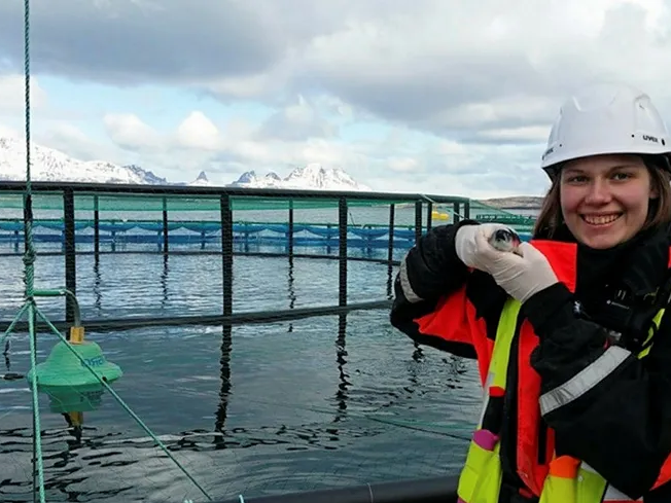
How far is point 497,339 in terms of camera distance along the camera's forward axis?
1749mm

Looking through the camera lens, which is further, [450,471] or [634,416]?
[450,471]

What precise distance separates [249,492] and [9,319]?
779cm

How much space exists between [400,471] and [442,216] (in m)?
13.9

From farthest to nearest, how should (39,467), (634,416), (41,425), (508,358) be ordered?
(41,425)
(39,467)
(508,358)
(634,416)

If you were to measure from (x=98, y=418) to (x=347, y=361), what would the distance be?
342 centimetres

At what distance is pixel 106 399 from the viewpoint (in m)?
7.29

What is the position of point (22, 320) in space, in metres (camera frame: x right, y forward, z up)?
(-4.33, 10.13, -0.96)

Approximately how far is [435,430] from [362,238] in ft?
78.1

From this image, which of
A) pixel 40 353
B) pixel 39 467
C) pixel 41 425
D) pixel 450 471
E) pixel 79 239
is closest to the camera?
pixel 39 467

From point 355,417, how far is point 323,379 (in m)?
1.49

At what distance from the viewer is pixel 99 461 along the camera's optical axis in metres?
5.67

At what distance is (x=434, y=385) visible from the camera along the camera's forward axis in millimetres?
8061

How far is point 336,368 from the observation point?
28.9 ft

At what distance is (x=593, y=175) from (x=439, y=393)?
635 centimetres

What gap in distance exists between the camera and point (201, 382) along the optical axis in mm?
8048

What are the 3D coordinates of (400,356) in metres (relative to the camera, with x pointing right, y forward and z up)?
(0.90, 9.57, -1.45)

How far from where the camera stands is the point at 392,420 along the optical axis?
22.2 ft

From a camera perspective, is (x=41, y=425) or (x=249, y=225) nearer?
(x=41, y=425)

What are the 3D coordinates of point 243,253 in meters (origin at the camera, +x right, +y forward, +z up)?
(-3.12, 24.26, -0.07)

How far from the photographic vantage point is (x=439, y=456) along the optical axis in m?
5.80

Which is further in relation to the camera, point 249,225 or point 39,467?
point 249,225

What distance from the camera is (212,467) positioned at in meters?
5.58
